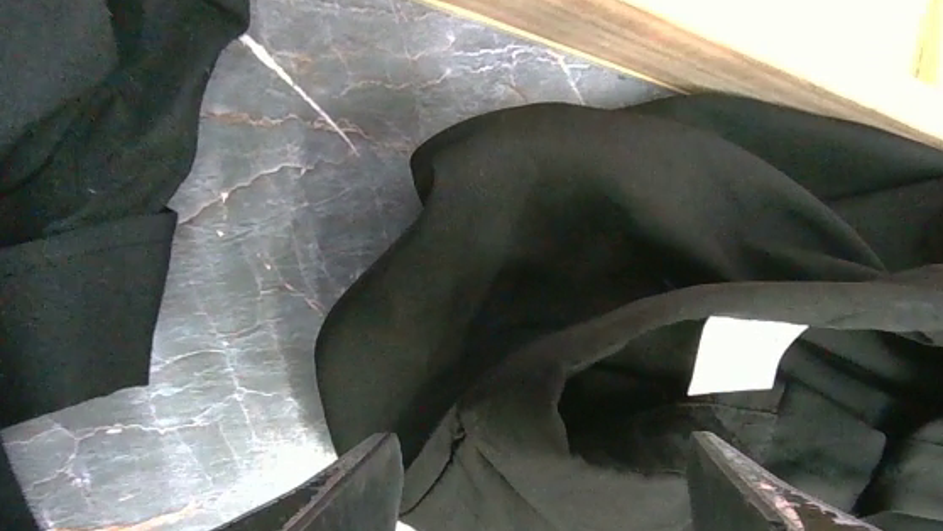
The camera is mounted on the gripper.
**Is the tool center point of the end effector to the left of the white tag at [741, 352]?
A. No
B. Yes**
B. Yes

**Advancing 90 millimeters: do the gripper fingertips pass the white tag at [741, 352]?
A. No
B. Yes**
B. Yes

